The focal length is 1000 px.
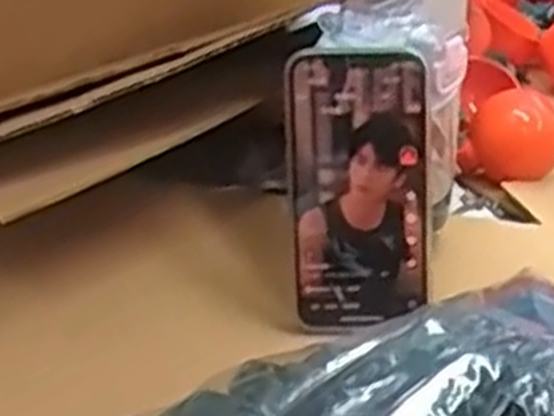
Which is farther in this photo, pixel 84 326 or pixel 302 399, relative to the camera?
pixel 84 326

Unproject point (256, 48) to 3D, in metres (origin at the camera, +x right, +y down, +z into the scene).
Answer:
(-0.011, -0.089, 0.564)

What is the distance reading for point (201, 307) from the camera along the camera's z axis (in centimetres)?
63.1

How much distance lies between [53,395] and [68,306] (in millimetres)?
56

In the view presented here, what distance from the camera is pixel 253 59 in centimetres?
57.1

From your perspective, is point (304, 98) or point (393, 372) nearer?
point (393, 372)

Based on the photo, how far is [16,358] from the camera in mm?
603

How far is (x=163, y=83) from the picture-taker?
0.556 m

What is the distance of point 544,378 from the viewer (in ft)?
1.292

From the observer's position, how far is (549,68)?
80.9 cm

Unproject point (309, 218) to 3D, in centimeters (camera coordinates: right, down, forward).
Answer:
(1.7, 0.5, 52.3)

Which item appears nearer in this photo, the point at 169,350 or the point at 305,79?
the point at 305,79

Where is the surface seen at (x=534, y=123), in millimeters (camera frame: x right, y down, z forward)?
(175, -58, 671)

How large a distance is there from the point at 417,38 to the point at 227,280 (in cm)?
20.0

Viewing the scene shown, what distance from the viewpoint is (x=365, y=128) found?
0.514 m

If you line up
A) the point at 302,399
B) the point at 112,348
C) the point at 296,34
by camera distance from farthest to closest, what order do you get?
the point at 112,348, the point at 296,34, the point at 302,399

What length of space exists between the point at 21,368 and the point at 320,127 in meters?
0.237

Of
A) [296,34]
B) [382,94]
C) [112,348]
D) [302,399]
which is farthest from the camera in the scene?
[112,348]

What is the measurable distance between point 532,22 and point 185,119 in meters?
0.430

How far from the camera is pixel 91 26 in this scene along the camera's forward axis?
2.664 feet

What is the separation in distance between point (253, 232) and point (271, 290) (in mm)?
38

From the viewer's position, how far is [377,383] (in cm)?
40.1

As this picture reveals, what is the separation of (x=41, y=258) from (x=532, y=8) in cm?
52.7
